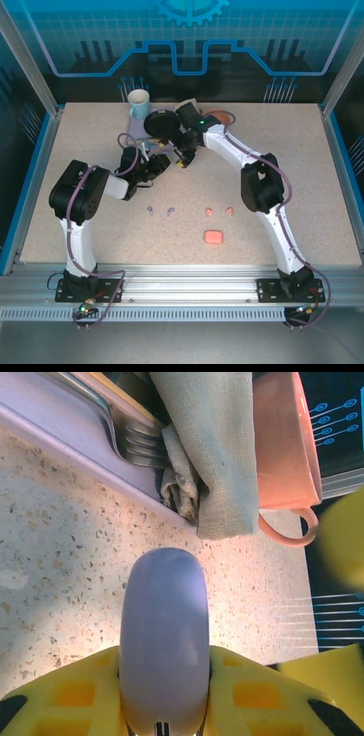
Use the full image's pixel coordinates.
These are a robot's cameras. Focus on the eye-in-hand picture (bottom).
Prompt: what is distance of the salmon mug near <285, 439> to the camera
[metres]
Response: Roughly 0.218m

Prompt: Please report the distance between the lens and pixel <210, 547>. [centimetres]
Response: Roughly 24.0cm

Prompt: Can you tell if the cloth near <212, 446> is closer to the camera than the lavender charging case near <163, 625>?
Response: No

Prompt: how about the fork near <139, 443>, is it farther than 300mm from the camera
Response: No

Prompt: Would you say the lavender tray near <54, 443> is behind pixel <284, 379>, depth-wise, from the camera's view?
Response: No

